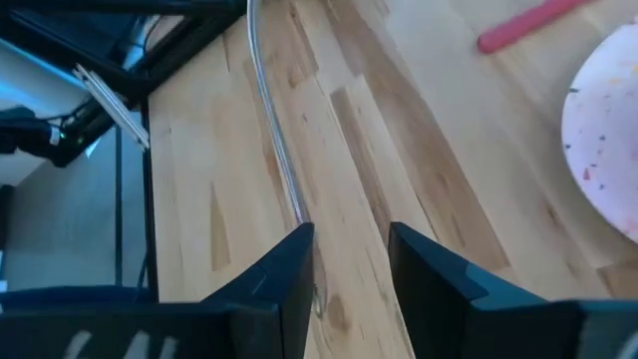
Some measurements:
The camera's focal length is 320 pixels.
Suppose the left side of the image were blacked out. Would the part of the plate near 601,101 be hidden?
no
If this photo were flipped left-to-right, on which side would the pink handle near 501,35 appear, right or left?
left
